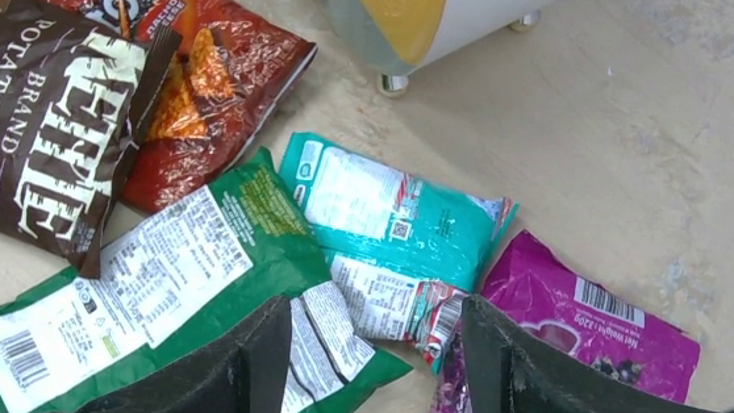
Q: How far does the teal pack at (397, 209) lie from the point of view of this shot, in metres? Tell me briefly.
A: Roughly 0.350 m.
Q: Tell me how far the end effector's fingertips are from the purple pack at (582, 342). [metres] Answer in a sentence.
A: I'd put it at 0.215 m.
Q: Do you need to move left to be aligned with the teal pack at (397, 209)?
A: no
